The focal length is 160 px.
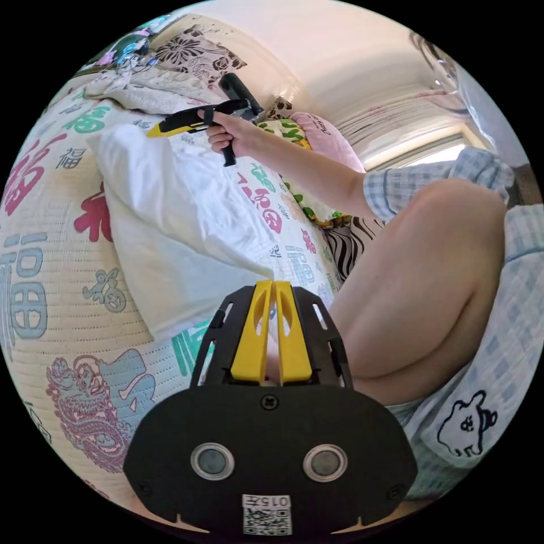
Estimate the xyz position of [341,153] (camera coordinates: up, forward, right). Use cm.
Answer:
(77.9, 77.2, 42.1)

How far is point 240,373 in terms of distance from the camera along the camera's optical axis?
6.0 centimetres

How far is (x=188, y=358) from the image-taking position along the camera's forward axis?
18.2 centimetres

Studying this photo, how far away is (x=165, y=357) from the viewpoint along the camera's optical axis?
0.159m

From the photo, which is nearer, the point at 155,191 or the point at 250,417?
the point at 250,417

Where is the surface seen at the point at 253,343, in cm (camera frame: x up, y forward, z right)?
(-3.2, 7.3, -1.1)

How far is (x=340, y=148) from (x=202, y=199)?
1002mm

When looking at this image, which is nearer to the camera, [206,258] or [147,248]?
[147,248]

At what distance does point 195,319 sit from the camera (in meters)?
0.210

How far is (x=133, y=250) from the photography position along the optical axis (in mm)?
163

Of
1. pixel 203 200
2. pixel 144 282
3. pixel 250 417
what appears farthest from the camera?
pixel 203 200

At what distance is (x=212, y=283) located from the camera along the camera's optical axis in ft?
0.824

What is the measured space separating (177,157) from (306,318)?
0.432 metres

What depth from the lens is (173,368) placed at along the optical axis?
16.1 cm

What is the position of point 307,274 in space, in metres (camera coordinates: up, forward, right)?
(0.008, 0.538, 0.113)

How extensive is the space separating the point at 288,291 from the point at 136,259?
206 millimetres

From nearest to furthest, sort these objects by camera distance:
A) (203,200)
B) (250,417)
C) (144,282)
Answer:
(250,417) → (144,282) → (203,200)

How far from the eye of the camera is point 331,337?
76 millimetres

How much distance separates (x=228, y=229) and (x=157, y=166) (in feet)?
0.679

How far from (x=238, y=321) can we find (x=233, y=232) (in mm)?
278

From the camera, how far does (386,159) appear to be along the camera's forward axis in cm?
104.6

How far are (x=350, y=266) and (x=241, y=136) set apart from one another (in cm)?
86.6

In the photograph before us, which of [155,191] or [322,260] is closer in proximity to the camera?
[155,191]
